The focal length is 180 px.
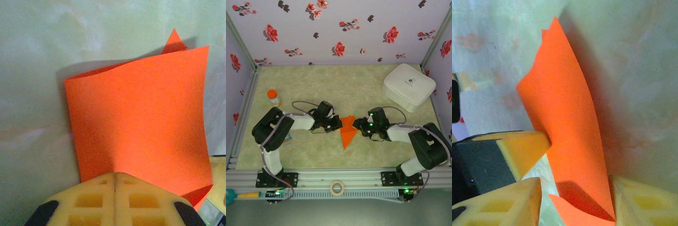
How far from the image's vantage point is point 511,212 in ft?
0.202

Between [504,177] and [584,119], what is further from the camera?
[504,177]

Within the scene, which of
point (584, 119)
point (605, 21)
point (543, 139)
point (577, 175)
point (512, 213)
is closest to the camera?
point (512, 213)

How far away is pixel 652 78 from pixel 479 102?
1.088 ft

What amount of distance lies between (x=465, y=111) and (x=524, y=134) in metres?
0.449

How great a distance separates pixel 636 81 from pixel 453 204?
0.156 metres

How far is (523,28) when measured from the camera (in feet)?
0.458

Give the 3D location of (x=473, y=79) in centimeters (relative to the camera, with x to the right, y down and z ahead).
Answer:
(-16.2, -5.9, 32.6)

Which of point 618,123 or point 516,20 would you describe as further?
point 516,20

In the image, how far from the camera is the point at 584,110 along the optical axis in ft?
0.345

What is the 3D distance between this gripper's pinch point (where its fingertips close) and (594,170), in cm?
2.2

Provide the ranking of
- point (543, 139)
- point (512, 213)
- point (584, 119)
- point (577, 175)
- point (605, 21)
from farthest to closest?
point (543, 139), point (577, 175), point (584, 119), point (605, 21), point (512, 213)

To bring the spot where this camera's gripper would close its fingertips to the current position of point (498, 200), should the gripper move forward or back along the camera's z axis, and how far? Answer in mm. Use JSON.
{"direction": "back", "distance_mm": 20}

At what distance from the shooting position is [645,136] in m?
0.083

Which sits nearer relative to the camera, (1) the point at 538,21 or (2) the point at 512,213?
(2) the point at 512,213

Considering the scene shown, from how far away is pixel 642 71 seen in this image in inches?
2.96

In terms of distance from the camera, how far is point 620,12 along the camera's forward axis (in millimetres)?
75

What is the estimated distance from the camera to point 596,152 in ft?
0.348

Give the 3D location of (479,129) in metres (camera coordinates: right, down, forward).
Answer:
(-0.194, 0.037, 0.422)

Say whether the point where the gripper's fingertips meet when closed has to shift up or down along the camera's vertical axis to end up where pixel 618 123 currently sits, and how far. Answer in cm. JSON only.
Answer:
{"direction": "up", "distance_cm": 3.1}

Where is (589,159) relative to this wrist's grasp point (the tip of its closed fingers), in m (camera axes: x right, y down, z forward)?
(0.010, -0.008, 0.019)

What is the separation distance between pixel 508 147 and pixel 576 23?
96mm

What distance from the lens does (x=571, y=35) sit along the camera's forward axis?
10.2 centimetres

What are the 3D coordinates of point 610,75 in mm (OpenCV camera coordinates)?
(22, -18, 89)

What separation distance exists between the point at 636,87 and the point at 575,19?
49 mm

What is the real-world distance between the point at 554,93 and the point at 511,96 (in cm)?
9.6

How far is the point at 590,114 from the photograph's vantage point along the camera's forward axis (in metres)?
0.102
